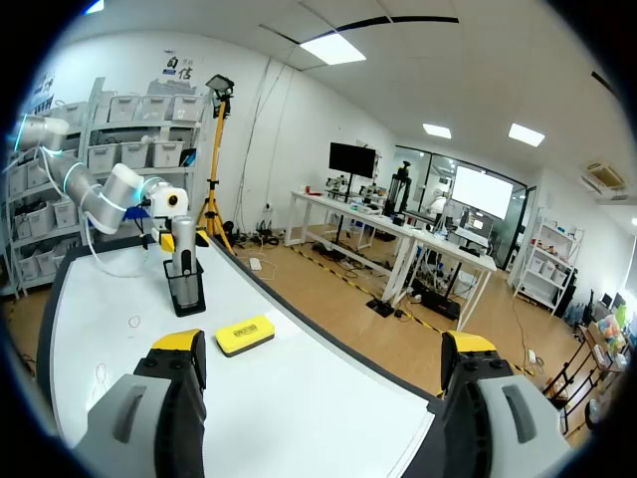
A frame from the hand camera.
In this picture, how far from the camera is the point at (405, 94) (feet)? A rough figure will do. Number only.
8

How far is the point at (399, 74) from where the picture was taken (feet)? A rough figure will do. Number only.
7

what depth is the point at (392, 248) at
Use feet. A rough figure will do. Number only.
12

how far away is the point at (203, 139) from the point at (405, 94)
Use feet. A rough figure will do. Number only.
10

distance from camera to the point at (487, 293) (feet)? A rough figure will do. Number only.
8

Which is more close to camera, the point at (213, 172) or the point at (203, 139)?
point at (213, 172)

